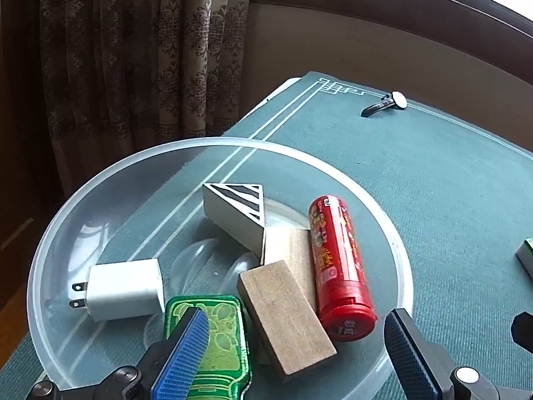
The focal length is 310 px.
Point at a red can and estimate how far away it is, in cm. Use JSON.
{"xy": [339, 269], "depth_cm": 16.0}
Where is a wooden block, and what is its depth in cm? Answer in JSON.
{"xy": [286, 324], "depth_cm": 14.0}
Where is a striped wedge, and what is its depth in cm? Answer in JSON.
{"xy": [234, 211], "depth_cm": 19.2}
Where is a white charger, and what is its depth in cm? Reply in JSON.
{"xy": [125, 289], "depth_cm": 14.4}
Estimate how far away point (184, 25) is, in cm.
57.0
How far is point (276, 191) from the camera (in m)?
0.252
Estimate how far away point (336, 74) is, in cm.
68.4
